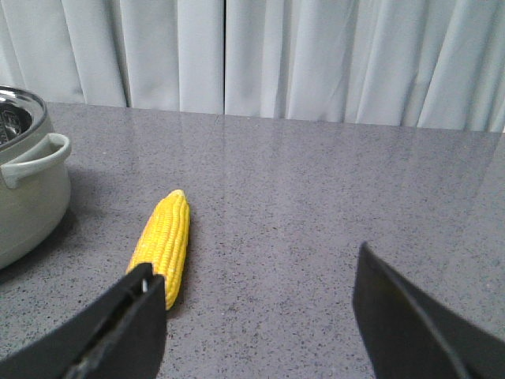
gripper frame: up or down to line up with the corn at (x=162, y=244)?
down
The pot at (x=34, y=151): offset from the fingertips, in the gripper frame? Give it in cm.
left: 21.0 cm, then down: 3.5 cm, then forward: 26.0 cm
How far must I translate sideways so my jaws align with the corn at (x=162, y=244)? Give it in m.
left: 0.090 m
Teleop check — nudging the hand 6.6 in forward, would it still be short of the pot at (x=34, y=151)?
yep
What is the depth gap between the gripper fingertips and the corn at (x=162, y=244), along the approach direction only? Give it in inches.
9.2 in
